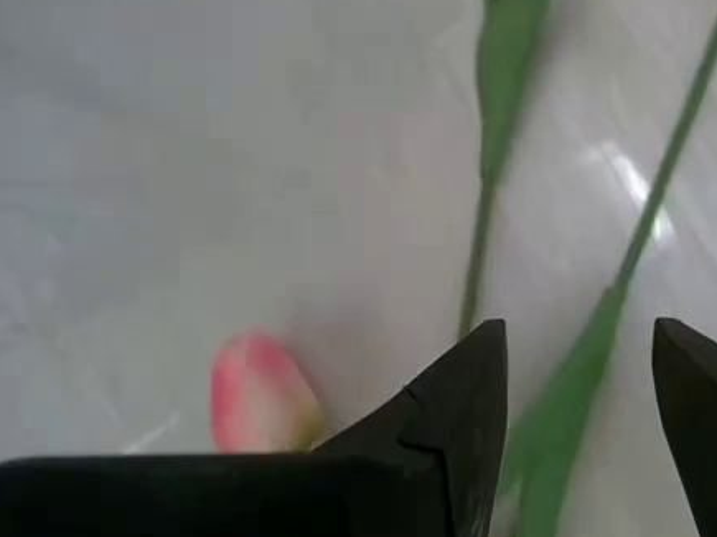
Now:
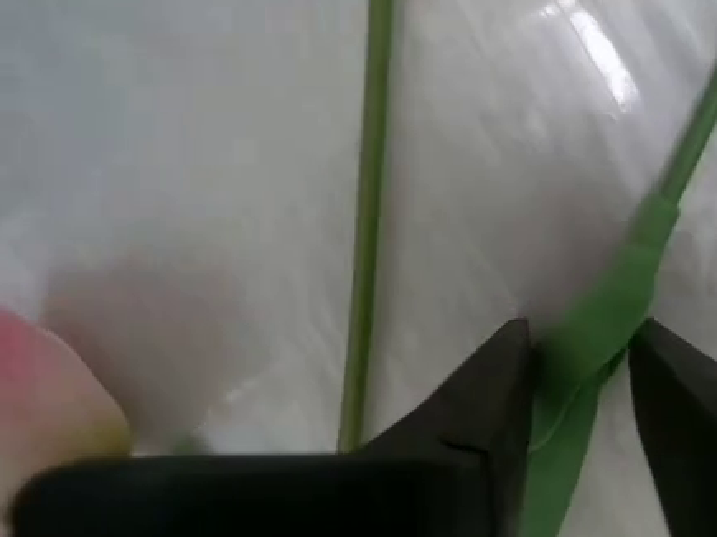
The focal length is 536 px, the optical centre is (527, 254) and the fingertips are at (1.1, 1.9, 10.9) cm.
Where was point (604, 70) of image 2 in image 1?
[634, 199]
